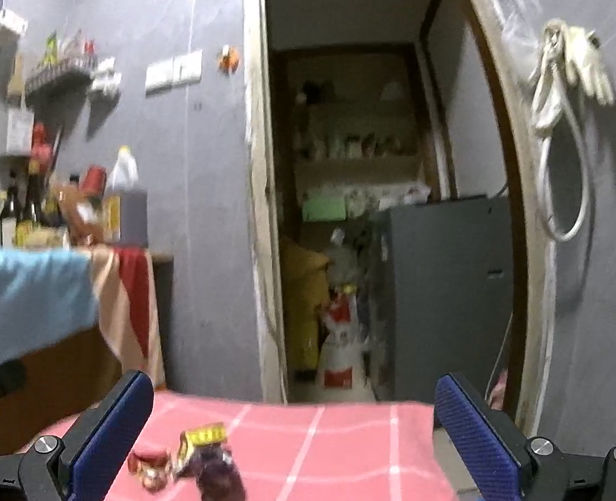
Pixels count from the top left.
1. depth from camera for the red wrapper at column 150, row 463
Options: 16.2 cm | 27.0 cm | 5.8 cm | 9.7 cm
27.0 cm
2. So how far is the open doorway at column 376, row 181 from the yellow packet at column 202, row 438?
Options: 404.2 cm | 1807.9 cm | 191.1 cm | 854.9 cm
191.1 cm
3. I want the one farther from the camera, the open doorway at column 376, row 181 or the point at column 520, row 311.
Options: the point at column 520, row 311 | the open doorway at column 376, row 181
the open doorway at column 376, row 181
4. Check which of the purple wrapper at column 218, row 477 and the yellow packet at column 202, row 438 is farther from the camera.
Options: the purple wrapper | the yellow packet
the yellow packet
